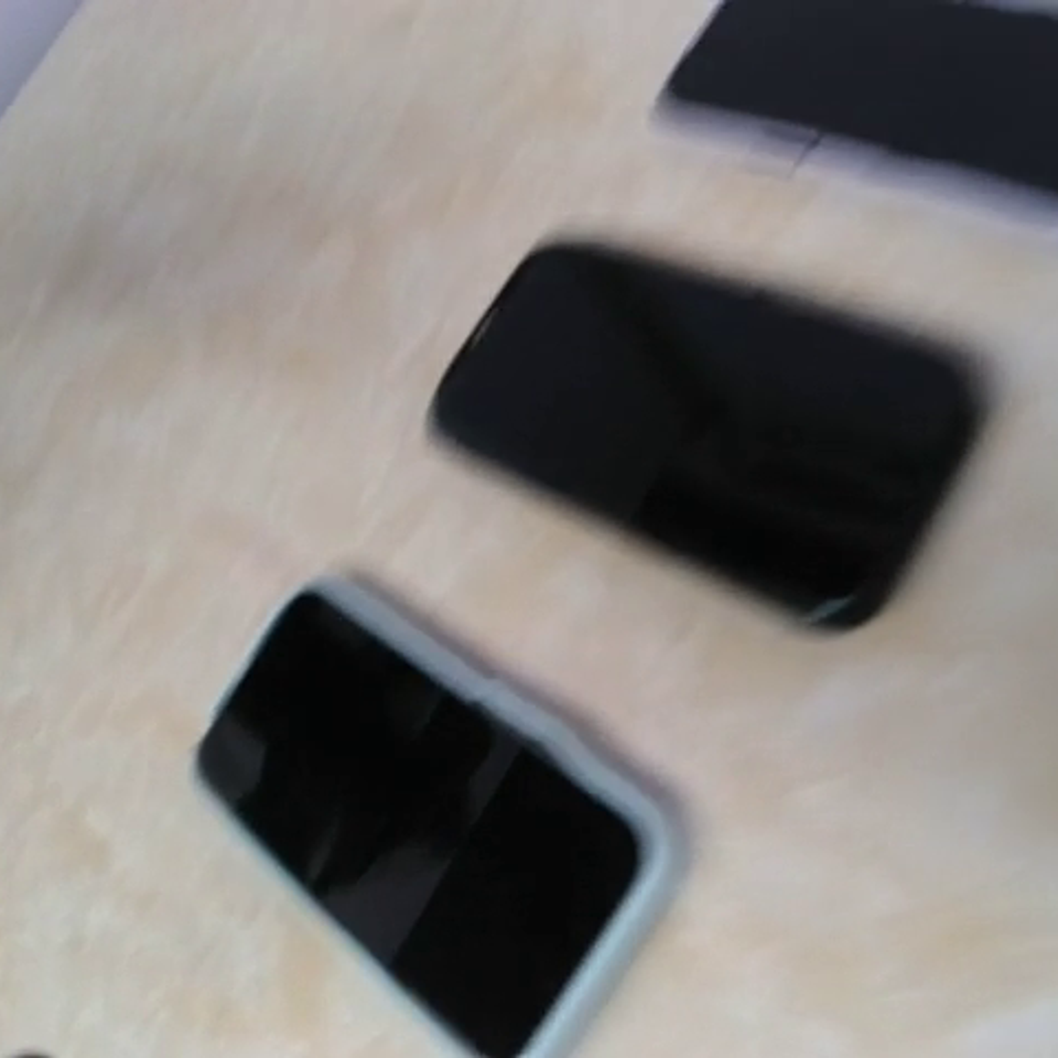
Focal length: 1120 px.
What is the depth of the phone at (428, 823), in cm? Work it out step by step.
True span ≈ 7.8 cm
Opposite edges: (349, 938), (521, 692)
Span in the image = √((521 - 349)² + (938 - 692)²) = 300 px
Distance from the camera = focal length · true span / span in the image = 1120 · 7.8 / 300 = 29.1 cm
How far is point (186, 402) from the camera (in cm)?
41.8
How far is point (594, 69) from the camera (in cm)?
38.0
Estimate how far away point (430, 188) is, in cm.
39.6
